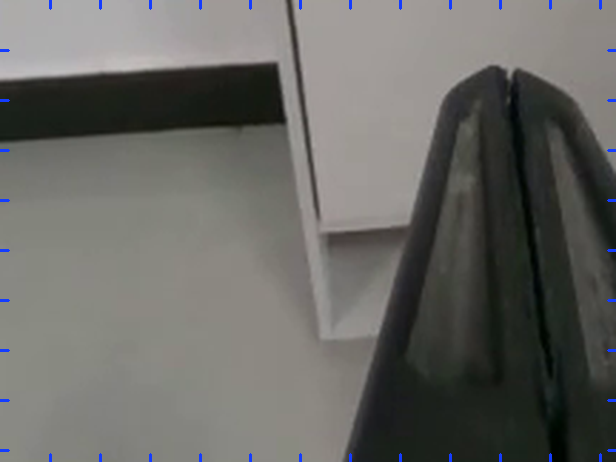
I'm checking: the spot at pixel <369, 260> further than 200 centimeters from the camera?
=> no
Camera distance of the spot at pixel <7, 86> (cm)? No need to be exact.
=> Roughly 81 centimeters.
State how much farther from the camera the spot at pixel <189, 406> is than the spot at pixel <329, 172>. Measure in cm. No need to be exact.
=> Looks like 10 centimeters.
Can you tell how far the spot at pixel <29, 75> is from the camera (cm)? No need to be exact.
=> The camera is 81 centimeters from the spot at pixel <29, 75>.
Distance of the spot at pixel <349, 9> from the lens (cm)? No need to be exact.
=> 48 centimeters, roughly.
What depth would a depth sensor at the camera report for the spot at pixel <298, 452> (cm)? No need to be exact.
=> I'd estimate 62 centimeters.
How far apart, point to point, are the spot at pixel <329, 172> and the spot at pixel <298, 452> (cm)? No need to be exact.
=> roughly 19 centimeters
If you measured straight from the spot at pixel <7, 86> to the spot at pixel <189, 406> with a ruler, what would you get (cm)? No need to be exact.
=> Approximately 34 centimeters.
